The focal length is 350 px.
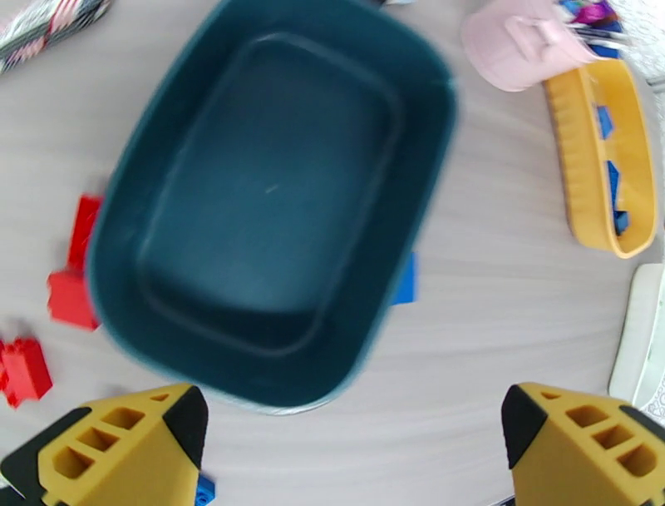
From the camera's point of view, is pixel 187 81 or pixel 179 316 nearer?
pixel 187 81

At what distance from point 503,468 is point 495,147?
1.203 feet

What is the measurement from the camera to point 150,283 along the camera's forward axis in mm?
206

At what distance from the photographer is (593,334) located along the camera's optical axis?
36.2 centimetres

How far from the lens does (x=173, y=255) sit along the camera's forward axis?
0.211m

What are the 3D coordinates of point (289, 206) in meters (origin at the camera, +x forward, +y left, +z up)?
(0.234, 0.036, 0.026)

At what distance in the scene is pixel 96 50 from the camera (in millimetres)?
180

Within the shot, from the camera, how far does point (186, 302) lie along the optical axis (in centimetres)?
21.5

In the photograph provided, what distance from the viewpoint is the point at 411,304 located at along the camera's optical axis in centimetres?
26.7

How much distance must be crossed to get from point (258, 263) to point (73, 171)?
15.7 centimetres

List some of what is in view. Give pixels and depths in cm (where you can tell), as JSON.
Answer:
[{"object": "dark teal tray", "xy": [274, 199], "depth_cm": 23.1}, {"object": "white tray", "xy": [644, 334]}]

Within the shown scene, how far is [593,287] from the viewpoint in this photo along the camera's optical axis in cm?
35.4

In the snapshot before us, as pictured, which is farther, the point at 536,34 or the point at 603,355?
the point at 603,355

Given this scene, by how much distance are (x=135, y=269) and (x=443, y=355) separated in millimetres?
250

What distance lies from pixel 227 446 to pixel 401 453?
15.5cm

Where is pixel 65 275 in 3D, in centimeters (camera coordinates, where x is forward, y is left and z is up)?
(16.4, 17.6, -1.9)

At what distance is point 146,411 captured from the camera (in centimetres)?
6.7

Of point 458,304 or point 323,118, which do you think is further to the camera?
point 458,304
